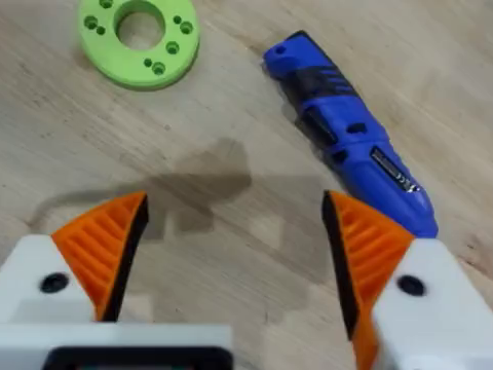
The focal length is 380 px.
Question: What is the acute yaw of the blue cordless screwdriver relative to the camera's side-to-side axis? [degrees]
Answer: 54

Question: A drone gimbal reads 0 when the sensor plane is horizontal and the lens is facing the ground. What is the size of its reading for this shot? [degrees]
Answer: 14

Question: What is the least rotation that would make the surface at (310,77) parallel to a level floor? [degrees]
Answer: 12

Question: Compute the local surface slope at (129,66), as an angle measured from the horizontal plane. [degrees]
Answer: 1

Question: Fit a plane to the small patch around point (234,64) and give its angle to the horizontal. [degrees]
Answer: 0

